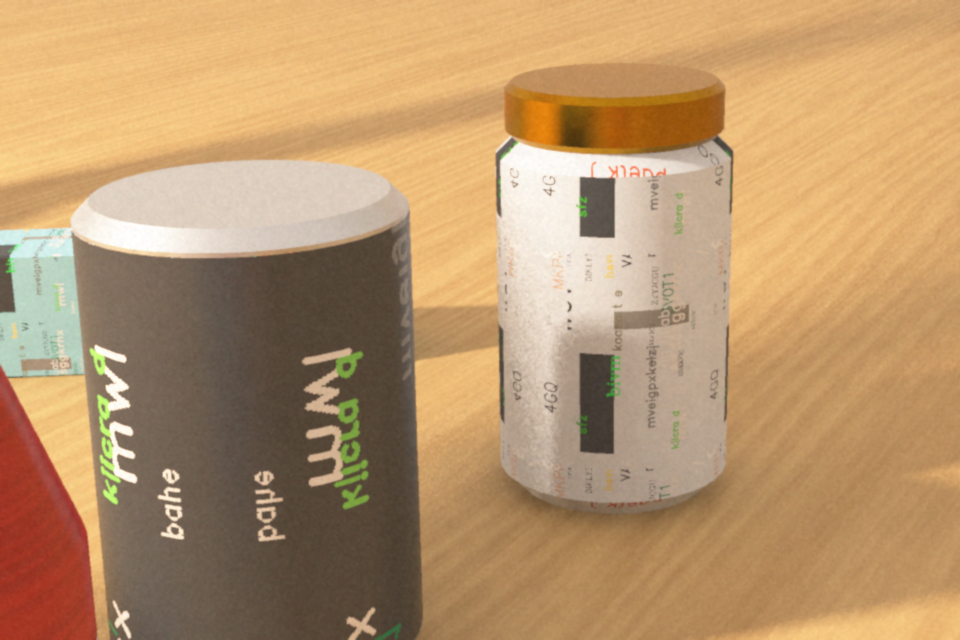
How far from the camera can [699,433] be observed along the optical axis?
1.532 feet

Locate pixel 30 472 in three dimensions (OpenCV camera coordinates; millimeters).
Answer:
(-55, 19, 206)

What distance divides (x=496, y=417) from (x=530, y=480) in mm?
73

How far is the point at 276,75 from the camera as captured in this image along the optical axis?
121.0cm

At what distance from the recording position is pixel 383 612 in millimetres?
378

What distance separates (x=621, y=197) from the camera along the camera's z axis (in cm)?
43.8

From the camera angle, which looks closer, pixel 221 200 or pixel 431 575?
pixel 221 200

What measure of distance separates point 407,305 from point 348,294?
0.02m

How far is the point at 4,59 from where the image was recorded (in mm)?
1309

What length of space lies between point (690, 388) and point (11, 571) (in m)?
0.28

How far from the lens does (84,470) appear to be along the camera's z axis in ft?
1.67

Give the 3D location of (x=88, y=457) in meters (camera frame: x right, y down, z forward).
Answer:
(-0.120, 0.042, 0.519)

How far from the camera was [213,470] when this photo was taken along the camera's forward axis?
1.156 feet

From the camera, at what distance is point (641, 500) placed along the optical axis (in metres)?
0.46

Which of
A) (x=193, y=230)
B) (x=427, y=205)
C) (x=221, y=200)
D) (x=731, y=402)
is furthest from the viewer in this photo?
(x=427, y=205)

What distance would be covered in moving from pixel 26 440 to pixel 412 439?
179mm

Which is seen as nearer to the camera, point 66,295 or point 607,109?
point 607,109
